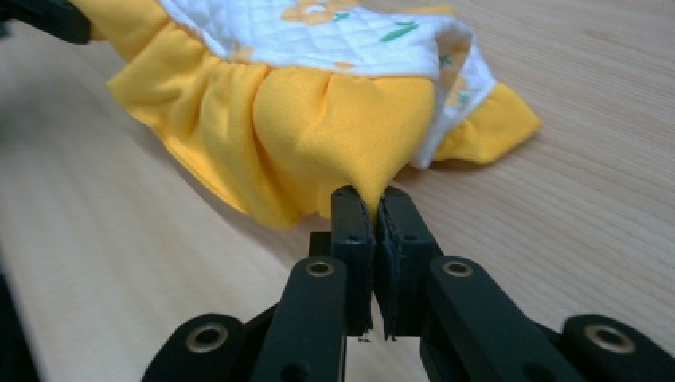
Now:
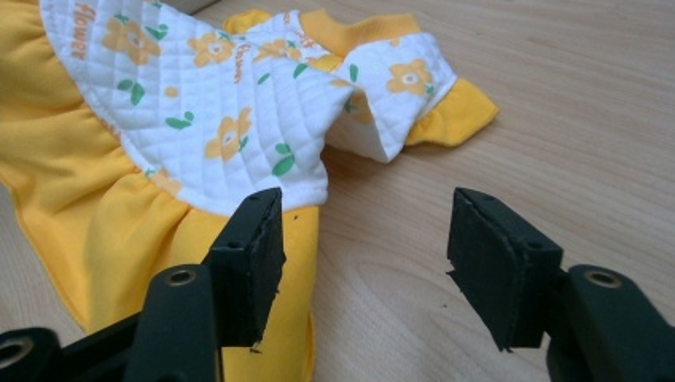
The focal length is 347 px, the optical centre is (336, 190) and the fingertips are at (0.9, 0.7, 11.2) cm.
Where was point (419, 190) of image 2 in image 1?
[444, 213]
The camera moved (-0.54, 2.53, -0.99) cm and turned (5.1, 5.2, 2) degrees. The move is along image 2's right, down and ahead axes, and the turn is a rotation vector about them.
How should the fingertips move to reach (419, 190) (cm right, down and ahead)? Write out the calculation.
Same point in image 1: (444, 213)
Lens distortion: small
With the camera's turn undone = (444, 213) rotated by (-5.1, -5.2, -2) degrees = (412, 240)
Shift in y = 240 - 190 = 50 px
Pixels from centre = 240 - 190 = 50 px
Depth = (focal length * move down - pixels from centre * move ahead) / shift = (347 * 2.53 - 50 * (-0.99)) / 50 = (877.91 - (-49.5)) / 50 = 927.41 / 50 = 18.5 cm
Right of the camera = (x - centre x) * depth / focal length = (419 - 336) * 18.5 / 347 = 4.4 cm
Down from the camera = (y - centre y) * depth / focal length = (190 - 190) * 18.5 / 347 = 0.0 cm
From the fingertips = (right, down, depth) - fingertips = (4.4, 0.0, 18.5) - (0.9, 0.7, 11.2) = (3.5, -0.7, 7.3) cm
Between the fingers? no
